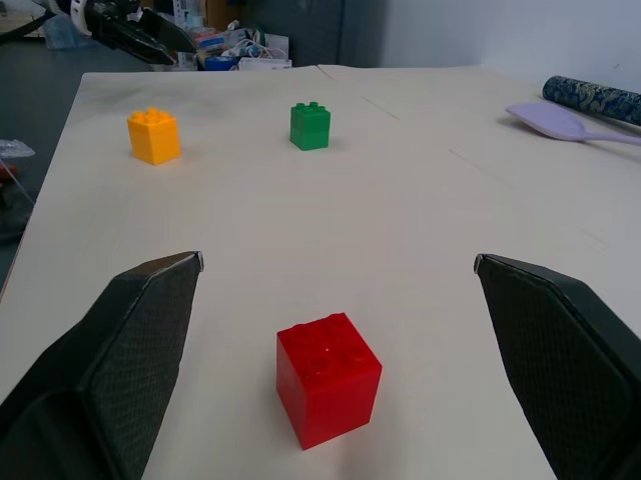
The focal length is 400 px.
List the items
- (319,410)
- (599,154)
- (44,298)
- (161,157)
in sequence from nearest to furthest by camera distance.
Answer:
(319,410) < (44,298) < (161,157) < (599,154)

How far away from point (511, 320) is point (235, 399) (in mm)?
121

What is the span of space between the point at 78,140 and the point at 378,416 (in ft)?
1.248

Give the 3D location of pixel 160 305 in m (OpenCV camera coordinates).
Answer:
(-0.030, 0.013, 0.076)

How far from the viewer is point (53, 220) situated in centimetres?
27.0

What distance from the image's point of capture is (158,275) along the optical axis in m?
0.076

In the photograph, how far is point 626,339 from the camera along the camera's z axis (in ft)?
0.199

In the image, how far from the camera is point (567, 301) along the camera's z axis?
6.8cm

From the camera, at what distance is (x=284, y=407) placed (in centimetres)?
16.4

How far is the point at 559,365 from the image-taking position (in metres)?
0.068

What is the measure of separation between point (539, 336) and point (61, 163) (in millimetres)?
387

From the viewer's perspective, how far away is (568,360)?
6.6 centimetres

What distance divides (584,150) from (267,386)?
471 mm

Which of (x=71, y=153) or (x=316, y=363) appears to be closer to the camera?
(x=316, y=363)

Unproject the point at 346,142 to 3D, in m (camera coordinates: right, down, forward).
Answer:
(0.033, -0.102, 0.424)

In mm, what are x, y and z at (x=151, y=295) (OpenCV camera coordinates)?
(-30, 11, 72)

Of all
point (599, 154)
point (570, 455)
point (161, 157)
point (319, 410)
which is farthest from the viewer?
point (599, 154)

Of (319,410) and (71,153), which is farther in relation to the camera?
(71,153)

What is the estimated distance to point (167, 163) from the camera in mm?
354

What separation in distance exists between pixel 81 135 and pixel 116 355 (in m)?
0.408

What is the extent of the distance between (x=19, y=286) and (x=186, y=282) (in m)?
0.181

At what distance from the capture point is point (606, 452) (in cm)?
5.8

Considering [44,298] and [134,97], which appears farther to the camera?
[134,97]
